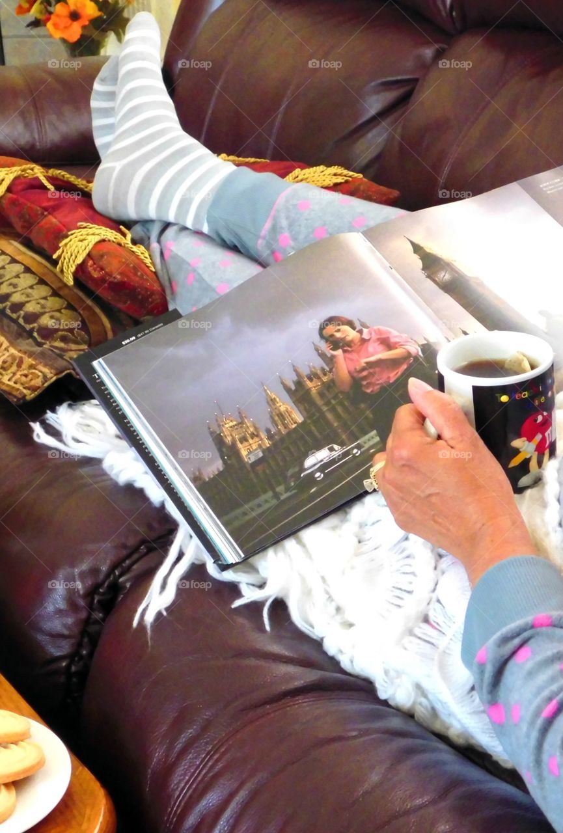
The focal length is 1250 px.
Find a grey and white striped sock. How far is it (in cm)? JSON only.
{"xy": [152, 145], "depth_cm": 132.8}
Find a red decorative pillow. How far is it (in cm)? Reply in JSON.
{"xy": [321, 178], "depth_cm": 135.0}
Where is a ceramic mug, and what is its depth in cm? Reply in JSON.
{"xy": [506, 400], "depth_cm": 88.4}
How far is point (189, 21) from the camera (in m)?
1.692
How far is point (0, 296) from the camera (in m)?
1.198
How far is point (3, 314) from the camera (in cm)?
118.4
